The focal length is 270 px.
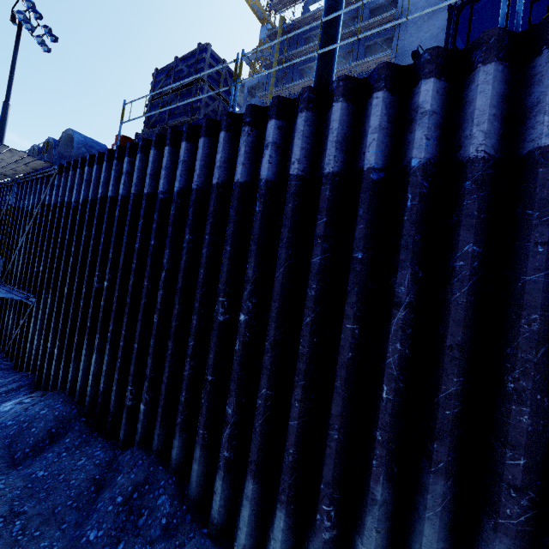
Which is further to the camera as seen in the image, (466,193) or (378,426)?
(378,426)

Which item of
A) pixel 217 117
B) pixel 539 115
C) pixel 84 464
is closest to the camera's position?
pixel 539 115

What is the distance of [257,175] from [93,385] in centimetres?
574

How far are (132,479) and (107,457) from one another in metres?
1.07

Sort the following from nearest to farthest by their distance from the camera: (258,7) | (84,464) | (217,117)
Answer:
(84,464) < (217,117) < (258,7)

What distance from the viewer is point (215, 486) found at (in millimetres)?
3859

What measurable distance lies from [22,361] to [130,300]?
20.1 feet

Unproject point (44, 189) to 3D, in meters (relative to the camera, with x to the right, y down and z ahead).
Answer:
(-7.49, -2.78, 8.93)

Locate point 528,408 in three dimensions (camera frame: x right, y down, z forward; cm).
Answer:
(205, 108, 222)

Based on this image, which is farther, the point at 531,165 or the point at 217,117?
the point at 217,117

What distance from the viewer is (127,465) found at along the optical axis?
14.7 ft

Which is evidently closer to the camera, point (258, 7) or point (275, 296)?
point (275, 296)

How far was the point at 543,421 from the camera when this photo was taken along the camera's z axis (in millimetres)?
2238

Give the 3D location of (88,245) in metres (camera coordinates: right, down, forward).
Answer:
(-4.71, -0.73, 6.97)

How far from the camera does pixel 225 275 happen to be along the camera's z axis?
418 cm

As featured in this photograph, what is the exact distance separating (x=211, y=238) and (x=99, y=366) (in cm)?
416

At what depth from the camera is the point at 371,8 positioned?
96.1ft

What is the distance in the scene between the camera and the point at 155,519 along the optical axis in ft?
12.6

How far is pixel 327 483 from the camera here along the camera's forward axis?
3025mm

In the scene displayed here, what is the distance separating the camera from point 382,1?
2664 centimetres

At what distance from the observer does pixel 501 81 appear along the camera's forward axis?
2598 millimetres

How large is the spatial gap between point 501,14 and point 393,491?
5.06 meters

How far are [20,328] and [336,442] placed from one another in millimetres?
10547
